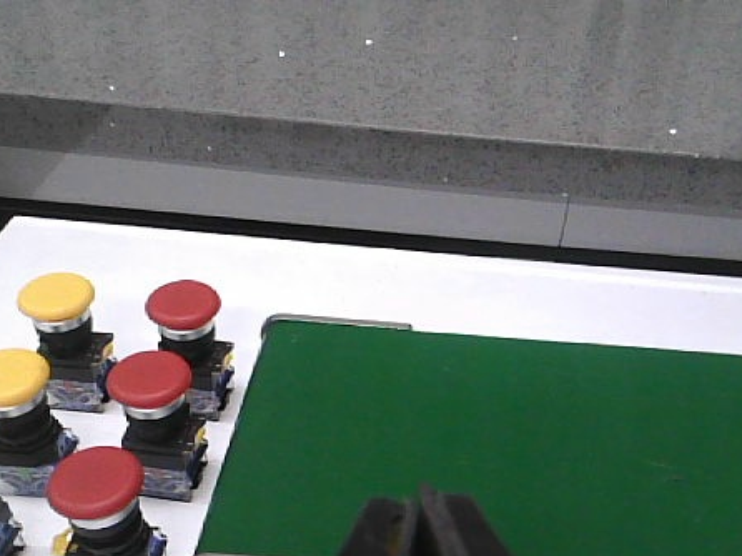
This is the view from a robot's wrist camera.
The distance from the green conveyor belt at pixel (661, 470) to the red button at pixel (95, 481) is 24.4 cm.
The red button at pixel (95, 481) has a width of 3.7 cm.
